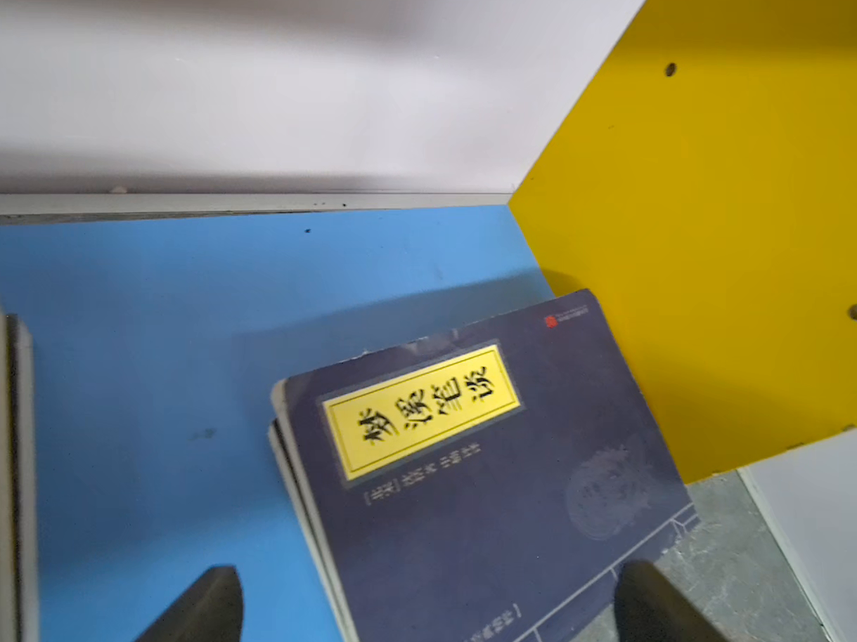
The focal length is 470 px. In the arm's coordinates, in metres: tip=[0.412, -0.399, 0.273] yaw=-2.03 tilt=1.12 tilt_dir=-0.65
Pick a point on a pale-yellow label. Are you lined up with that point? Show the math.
Pale-yellow label: pixel (422, 407)
Where the gripper would land if lowered vertically: (311, 637)
Offset right in the image ~ 0.031 m
Offset up in the image ~ 0.079 m
Image right, in the arm's axes = (cos(yaw), sin(yaw)) = (cos(-2.03), sin(-2.03)) = (-0.443, -0.896)
Image up, in the arm's axes = (-sin(yaw), cos(yaw)) = (0.896, -0.443)
Move = offset right * image right + offset up * image up = 0.031 * (-0.443, -0.896) + 0.079 * (0.896, -0.443) = (0.057, -0.063) m
New position = tip + move = (0.412, -0.399) + (0.057, -0.063) = (0.469, -0.462) m
Length of the move = sqrt(0.057**2 + (-0.063)**2) = 0.085 m
Lined up (within 0.02 m)? 0.085 >= 0.02, so no
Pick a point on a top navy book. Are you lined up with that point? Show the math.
Top navy book: pixel (488, 477)
Where the gripper would land if lowered vertically: (311, 637)
Offset right in the image ~ 0.063 m
Offset up in the image ~ 0.055 m
Image right, in the arm's axes = (cos(yaw), sin(yaw)) = (cos(-2.03), sin(-2.03)) = (-0.443, -0.896)
Image up, in the arm's axes = (-sin(yaw), cos(yaw)) = (0.896, -0.443)
Move = offset right * image right + offset up * image up = 0.063 * (-0.443, -0.896) + 0.055 * (0.896, -0.443) = (0.021, -0.081) m
New position = tip + move = (0.412, -0.399) + (0.021, -0.081) = (0.433, -0.480) m
Length of the move = sqrt(0.021**2 + (-0.081)**2) = 0.084 m
Lined up (within 0.02 m)? 0.084 >= 0.02, so no
